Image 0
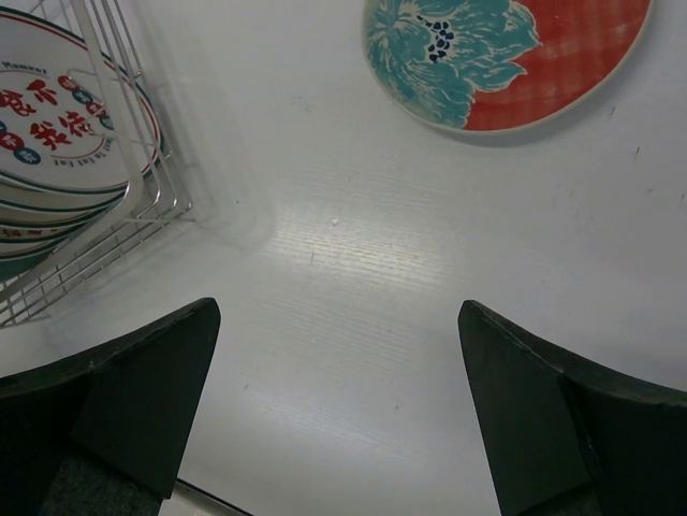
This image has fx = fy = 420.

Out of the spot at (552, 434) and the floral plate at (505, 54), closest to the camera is the spot at (552, 434).
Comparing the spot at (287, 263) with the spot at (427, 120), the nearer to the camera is the spot at (427, 120).
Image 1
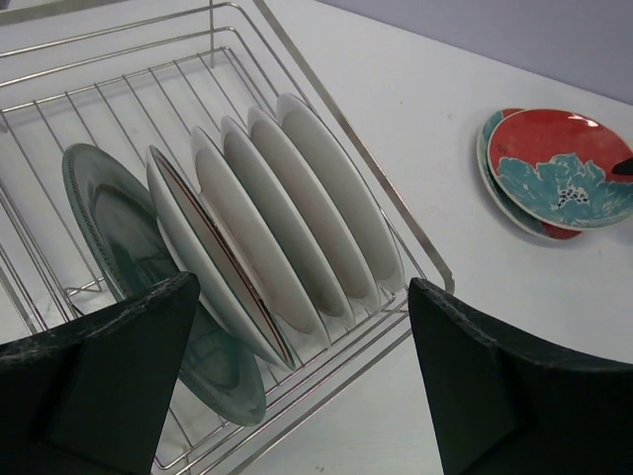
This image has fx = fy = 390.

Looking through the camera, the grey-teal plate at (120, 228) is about 10.3 inches away.
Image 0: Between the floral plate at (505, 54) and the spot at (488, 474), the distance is 12.7 inches.
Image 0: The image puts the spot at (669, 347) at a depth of 11.3 inches.
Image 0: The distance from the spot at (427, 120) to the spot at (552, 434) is 11.2 inches.
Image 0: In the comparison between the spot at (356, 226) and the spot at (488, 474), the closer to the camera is the spot at (488, 474).
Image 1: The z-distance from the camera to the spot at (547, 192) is 22.1 inches.
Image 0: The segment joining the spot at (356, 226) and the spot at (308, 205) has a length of 2.1 inches.
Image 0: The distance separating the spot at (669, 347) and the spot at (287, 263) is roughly 12.0 inches.
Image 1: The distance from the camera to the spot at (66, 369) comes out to 2.9 inches.
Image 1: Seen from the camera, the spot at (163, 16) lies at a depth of 18.9 inches.
